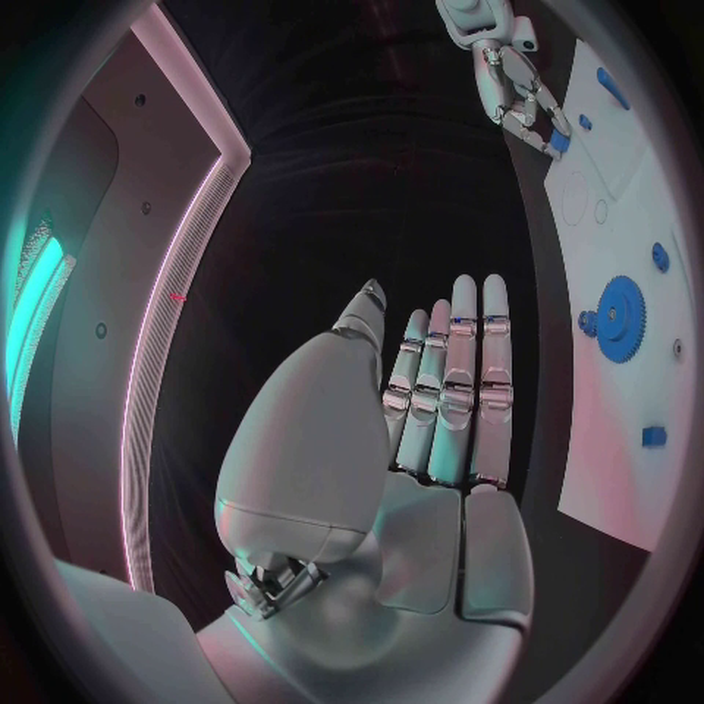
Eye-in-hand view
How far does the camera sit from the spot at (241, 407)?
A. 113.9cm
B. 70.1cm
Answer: B
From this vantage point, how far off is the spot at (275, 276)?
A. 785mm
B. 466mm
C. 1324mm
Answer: A
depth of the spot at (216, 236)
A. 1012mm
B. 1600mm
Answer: A
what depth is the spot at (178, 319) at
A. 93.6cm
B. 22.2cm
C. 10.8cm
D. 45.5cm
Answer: A
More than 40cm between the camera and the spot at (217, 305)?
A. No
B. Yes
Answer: B
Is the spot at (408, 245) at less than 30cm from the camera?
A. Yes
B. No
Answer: B
